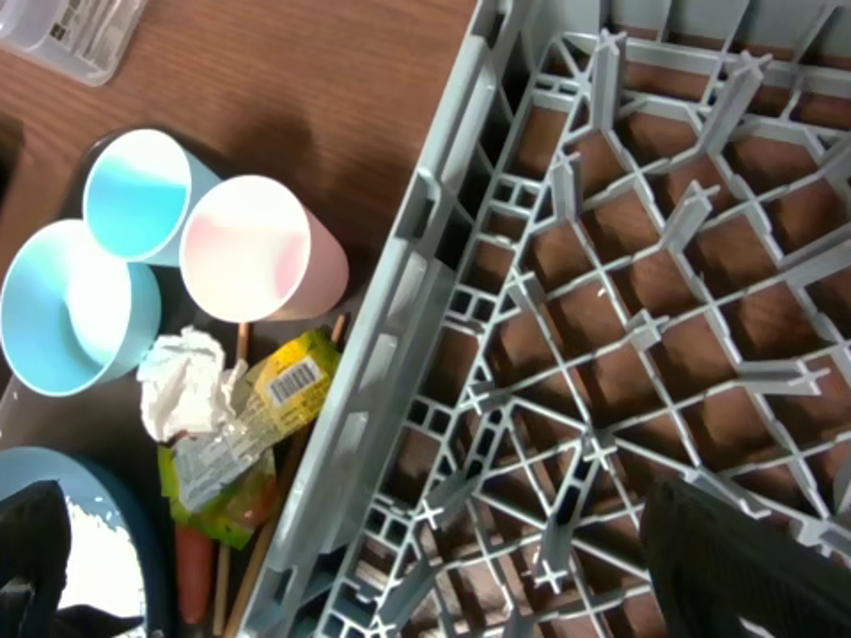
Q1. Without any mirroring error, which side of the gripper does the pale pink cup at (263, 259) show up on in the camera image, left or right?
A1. Left.

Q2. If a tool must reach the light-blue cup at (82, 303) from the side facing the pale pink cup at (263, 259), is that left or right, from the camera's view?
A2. Right.

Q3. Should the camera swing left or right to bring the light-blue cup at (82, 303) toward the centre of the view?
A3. Left.

